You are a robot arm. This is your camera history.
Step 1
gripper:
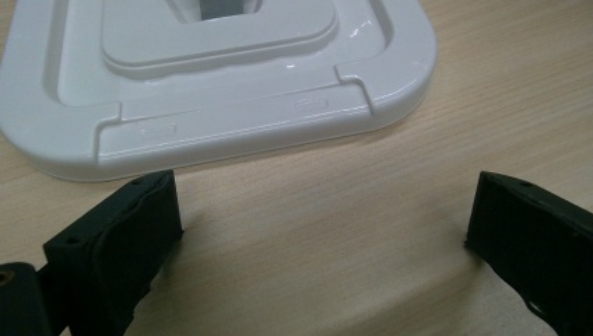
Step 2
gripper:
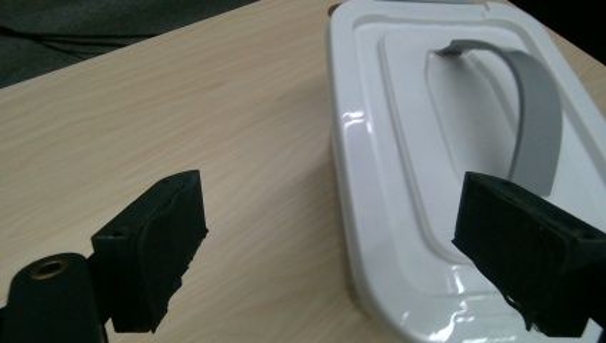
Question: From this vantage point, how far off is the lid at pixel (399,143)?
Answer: It's roughly 18.3 cm from the lens.

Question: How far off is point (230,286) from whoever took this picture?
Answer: Estimated at 26.0 cm.

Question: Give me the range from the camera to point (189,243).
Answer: Looks like 8.3 cm.

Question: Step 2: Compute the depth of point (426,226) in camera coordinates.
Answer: I'd estimate 16.5 cm.

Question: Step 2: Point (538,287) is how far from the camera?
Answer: Around 6.7 cm.

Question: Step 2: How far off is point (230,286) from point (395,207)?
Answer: roughly 16.5 cm

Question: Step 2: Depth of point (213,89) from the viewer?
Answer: Approximately 35.8 cm.

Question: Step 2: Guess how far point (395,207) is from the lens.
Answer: It's roughly 16.4 cm from the lens.

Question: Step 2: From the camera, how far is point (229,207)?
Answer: Depth: 29.2 cm.

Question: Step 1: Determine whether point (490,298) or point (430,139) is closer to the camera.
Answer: Looks like point (490,298).

